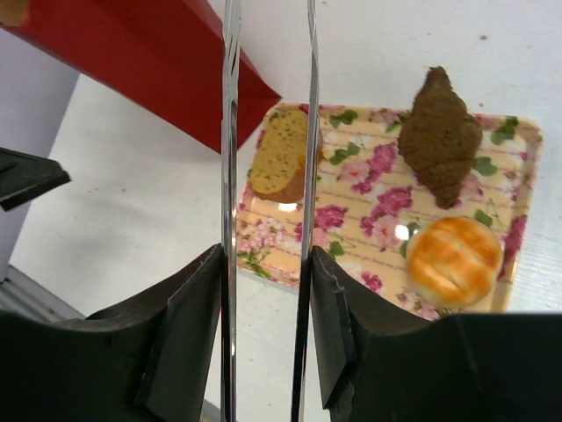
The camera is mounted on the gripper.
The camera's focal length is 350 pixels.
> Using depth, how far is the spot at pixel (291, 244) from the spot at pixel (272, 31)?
30.9 cm
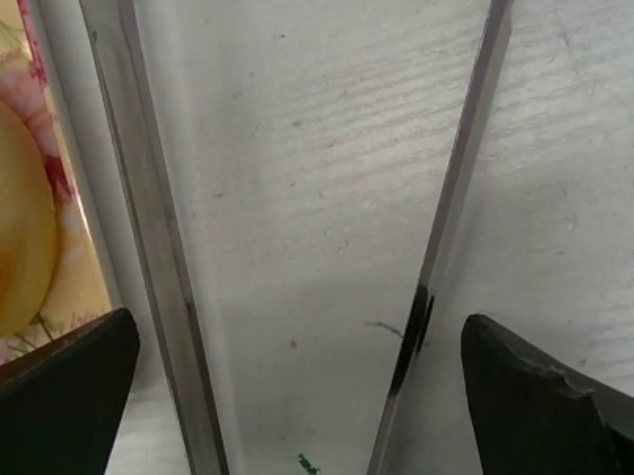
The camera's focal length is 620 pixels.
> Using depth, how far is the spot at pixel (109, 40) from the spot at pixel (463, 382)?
13.3 cm
